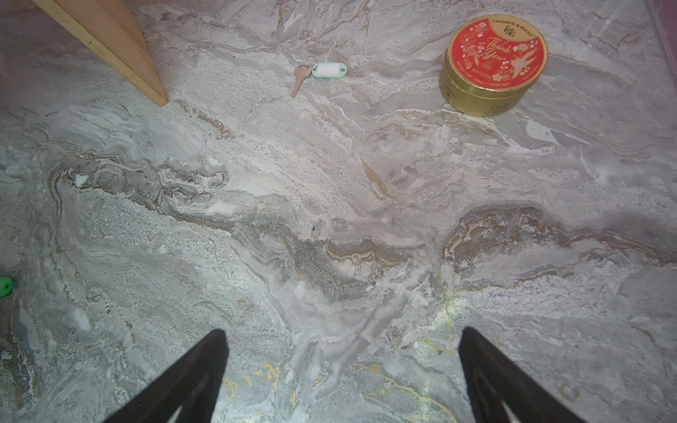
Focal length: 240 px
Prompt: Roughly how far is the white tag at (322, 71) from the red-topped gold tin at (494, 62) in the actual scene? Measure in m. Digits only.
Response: 0.203

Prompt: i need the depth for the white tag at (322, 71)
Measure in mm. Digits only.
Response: 323

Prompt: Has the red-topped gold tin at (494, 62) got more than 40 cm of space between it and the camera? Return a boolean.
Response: false

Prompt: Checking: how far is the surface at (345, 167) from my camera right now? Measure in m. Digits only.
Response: 0.283

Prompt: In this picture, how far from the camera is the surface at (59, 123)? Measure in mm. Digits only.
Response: 367

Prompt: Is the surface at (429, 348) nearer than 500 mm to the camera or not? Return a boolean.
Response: true

